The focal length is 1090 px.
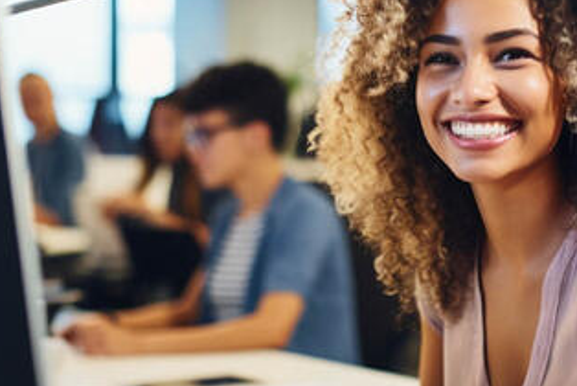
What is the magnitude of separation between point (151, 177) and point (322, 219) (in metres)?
2.74

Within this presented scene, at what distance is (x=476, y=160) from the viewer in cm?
125

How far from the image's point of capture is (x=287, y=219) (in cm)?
254

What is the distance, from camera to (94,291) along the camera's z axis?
446 cm

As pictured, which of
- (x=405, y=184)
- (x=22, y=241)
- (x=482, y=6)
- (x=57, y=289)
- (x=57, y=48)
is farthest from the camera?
(x=57, y=48)

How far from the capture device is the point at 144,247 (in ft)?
12.8

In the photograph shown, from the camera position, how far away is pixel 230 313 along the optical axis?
2.66 meters

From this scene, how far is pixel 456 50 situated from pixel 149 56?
830cm

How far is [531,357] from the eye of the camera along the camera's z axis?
1232mm

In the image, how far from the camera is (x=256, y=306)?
8.53 ft

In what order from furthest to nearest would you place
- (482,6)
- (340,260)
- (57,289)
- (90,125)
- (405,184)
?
(90,125) > (57,289) > (340,260) > (405,184) > (482,6)

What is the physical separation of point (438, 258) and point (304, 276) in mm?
1059

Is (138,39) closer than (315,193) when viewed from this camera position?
No

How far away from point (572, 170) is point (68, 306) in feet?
8.47

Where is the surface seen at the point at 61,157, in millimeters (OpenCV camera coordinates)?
(-1030, -166, 5061)

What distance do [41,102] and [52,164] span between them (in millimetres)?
299

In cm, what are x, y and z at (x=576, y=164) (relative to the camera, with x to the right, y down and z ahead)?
(34, -3, 128)

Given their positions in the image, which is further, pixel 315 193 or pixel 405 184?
pixel 315 193

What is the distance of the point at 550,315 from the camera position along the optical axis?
1219 mm

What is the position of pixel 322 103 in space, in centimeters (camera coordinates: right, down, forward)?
(5, -13, 159)

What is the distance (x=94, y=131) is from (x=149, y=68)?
3068 millimetres

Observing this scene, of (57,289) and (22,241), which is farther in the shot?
(57,289)

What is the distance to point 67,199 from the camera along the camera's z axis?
506cm
